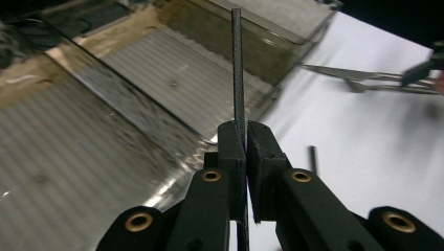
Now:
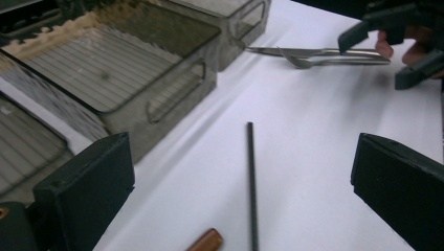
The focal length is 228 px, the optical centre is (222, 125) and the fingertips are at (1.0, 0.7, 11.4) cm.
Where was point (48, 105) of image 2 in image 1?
[133, 113]
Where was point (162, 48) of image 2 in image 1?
[227, 60]
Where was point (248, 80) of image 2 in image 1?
[306, 100]
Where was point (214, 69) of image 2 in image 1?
[282, 91]
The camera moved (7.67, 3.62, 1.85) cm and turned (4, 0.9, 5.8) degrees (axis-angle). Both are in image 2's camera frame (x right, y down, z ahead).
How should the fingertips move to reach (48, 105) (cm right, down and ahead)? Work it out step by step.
In image 1: (133, 113)
Lens distortion: small
Without the rotation = (133, 113) rotated by (-4, -0.9, -5.8) degrees = (129, 138)
Shift in x = 129 - 48 = 81 px
Pixels from centre = 129 - 222 = -93 px
Depth = (focal length · move right - pixels from centre · move ahead) / shift = (228 · 7.67 - (-93) · 1.85) / 81 = (1748.76 - (-172.05)) / 81 = 1920.81 / 81 = 23.7 cm
Right of the camera ≈ -18.3 cm
Down from the camera ≈ -2.2 cm
Offset = (right, down, depth) - fingertips = (-18.3, -2.2, 23.7) - (1.0, 0.7, 11.4) = (-19.3, -2.9, 12.3) cm
Between the fingers? no
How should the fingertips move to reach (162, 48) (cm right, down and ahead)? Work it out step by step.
In image 1: (227, 60)
Lens distortion: small
Without the rotation = (227, 60) rotated by (-4, -0.9, -5.8) degrees = (218, 77)
Shift in x = 218 - 162 = 56 px
Pixels from centre = 218 - 222 = -4 px
Depth = (focal length · move right - pixels from centre · move ahead) / shift = (228 · 7.67 - (-4) · 1.85) / 56 = (1748.76 - (-7.4)) / 56 = 1756.16 / 56 = 31.4 cm
Right of the camera = (x - centre x) · depth / focal length = (162 - 222) · 31.4 / 228 = -8.3 cm
Down from the camera = (y - centre y) · depth / focal length = (48 - 125) · 31.4 / 228 = -10.6 cm
Offset = (right, down, depth) - fingertips = (-8.3, -10.6, 31.4) - (1.0, 0.7, 11.4) = (-9.3, -11.3, 20.0) cm
Between the fingers? no
